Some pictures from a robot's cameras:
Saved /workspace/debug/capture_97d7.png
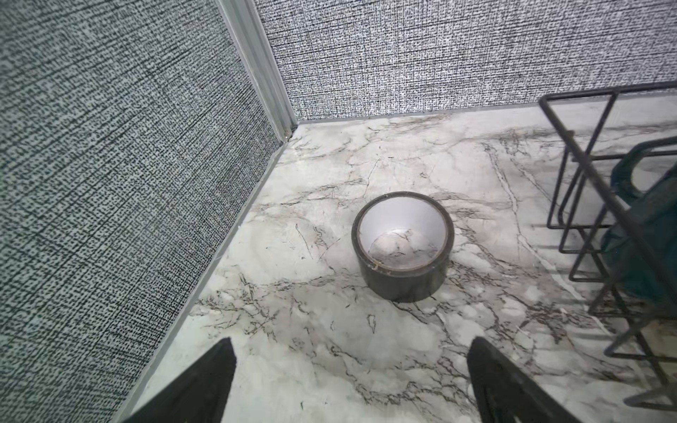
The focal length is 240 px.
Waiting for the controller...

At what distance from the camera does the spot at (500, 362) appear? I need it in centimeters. 7
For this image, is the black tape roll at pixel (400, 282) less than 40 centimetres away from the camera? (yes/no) yes
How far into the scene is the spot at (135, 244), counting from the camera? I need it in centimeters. 28
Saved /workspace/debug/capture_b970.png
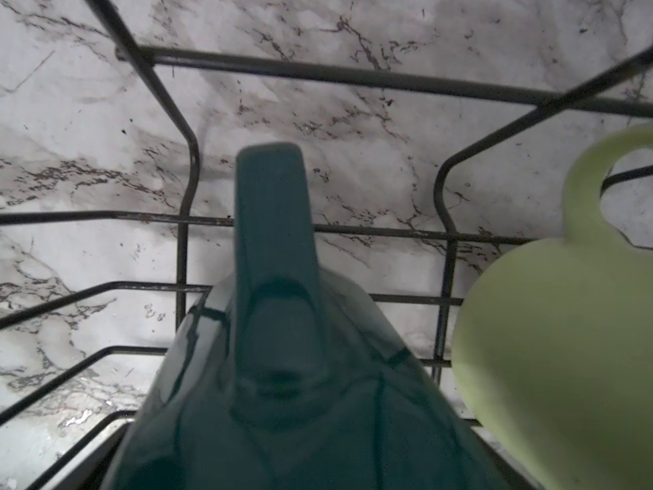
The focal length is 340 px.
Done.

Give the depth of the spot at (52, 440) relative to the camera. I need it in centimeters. 15
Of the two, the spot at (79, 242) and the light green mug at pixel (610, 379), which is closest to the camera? light green mug at pixel (610, 379)
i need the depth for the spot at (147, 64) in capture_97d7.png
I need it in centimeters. 29
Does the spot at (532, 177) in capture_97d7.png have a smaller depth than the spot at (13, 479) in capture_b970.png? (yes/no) no
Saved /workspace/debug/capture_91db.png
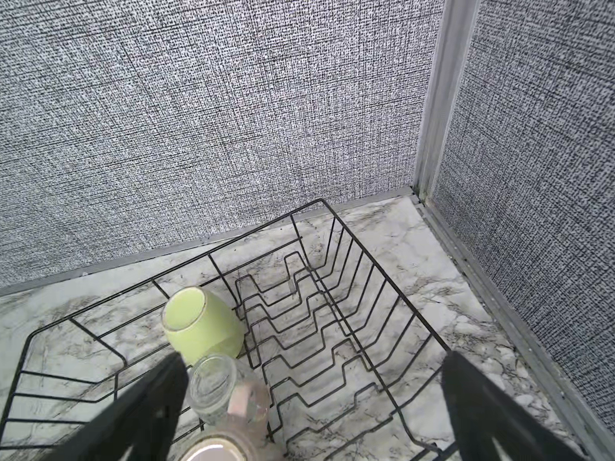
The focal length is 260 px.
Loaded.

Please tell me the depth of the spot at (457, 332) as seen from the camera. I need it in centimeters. 38
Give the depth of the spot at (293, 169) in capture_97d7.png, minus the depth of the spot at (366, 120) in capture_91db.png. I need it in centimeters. -10
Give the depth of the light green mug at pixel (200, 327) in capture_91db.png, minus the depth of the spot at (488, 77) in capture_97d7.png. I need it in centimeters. -9
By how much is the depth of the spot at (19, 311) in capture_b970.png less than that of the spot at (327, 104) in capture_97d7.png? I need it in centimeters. 36
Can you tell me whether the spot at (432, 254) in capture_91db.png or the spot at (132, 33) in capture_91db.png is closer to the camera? spot at (132, 33) in capture_91db.png
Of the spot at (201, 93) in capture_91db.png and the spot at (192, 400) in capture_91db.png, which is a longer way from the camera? spot at (201, 93) in capture_91db.png
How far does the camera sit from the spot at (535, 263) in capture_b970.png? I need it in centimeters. 13
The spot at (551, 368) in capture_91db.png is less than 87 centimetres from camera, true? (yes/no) yes
